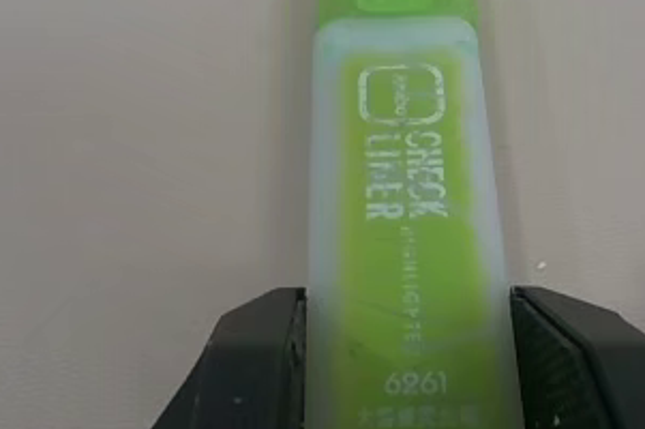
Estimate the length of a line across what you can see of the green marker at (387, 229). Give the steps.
Physical span ≈ 2.3 cm
Endpoints: (309, 229), (500, 229)
Apparent span = 500 - 309 = 191 px
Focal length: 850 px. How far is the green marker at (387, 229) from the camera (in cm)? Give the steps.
Distance = focal length * physical span / apparent span = 850 * 2.3 / 191 = 10.2 cm
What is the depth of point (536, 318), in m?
0.087
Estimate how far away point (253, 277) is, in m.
0.109
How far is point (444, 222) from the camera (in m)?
0.102
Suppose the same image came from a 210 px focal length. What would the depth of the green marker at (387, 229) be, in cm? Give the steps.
Distance = focal length * physical span / apparent span = 210 * 2.3 / 191 = 2.5 cm
